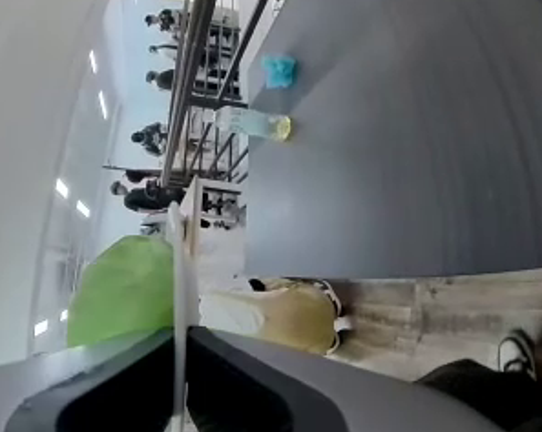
- Which of these is closer to the viewer: the spot at (x=338, y=10) or the spot at (x=46, y=179)?
Options: the spot at (x=46, y=179) | the spot at (x=338, y=10)
- the spot at (x=338, y=10)
- Could you work out the distance between the spot at (x=68, y=39) and the spot at (x=378, y=250)?
Options: 2.80 m | 4.01 m
- 4.01 m
- Estimate depth: the spot at (x=378, y=250).
Options: 0.54 m | 0.37 m
- 0.37 m
- What distance separates the spot at (x=406, y=245) from the camera?
Options: 0.33 m | 0.17 m | 0.08 m
- 0.33 m
- Where along the depth axis is the spot at (x=20, y=15), counting from the camera?
Options: 2.00 m | 3.15 m | 4.96 m
- 2.00 m
- depth from camera for the spot at (x=10, y=195)
Options: 3.09 m | 1.94 m
- 1.94 m
- What's the straight distance from the spot at (x=406, y=245) over to the spot at (x=46, y=179)?
Options: 3.12 m | 6.64 m
- 3.12 m
